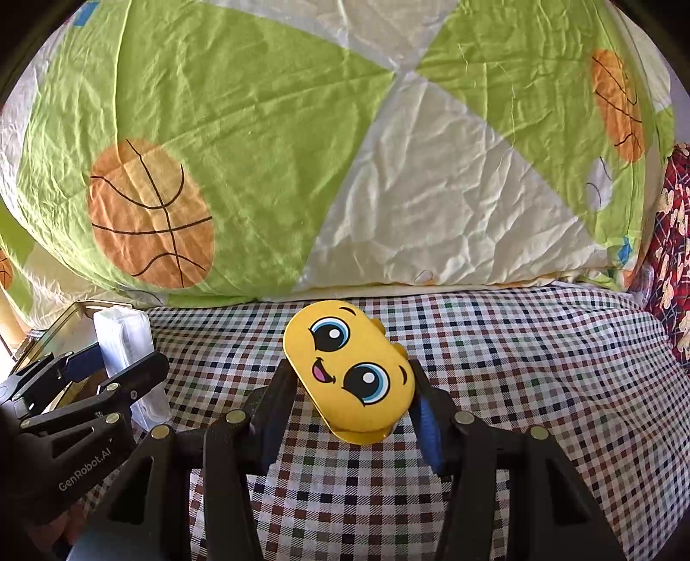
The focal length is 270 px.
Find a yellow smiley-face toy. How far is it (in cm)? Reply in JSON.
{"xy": [358, 378], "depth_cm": 9.4}
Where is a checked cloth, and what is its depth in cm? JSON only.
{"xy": [492, 335], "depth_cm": 20.4}
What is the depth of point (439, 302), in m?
0.245
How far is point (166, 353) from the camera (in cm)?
21.6
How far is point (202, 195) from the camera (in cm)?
17.7
